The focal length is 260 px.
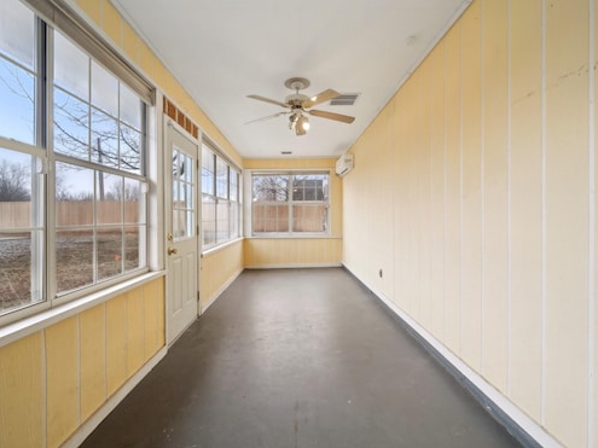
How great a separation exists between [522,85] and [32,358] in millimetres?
2807

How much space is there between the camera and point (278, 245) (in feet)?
20.5

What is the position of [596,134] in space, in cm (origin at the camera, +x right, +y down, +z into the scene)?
(124, -37, 109)

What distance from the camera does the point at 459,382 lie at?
198 centimetres

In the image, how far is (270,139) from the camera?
474 cm

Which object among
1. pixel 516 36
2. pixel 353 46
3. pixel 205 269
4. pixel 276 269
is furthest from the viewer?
pixel 276 269

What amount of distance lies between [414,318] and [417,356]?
0.43 m

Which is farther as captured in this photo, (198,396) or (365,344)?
(365,344)

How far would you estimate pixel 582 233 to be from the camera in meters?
1.15

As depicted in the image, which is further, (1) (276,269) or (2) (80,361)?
(1) (276,269)

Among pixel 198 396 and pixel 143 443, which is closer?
pixel 143 443

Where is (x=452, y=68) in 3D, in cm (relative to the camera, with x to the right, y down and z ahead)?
(117, -119, 197)

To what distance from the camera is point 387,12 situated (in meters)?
1.84

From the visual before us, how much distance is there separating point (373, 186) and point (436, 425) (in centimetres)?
295

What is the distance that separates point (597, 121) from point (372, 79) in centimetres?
205

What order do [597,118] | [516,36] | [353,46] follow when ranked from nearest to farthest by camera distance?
[597,118] < [516,36] < [353,46]

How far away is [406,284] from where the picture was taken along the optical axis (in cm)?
290

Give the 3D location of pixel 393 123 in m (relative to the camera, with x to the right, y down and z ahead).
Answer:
(1.13, -1.21, 3.13)

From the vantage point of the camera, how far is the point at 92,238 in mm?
1670

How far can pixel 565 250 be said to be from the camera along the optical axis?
4.00 feet

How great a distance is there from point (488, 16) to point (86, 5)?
2452 millimetres

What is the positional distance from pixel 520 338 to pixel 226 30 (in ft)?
9.41

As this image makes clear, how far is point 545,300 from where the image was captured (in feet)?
4.34
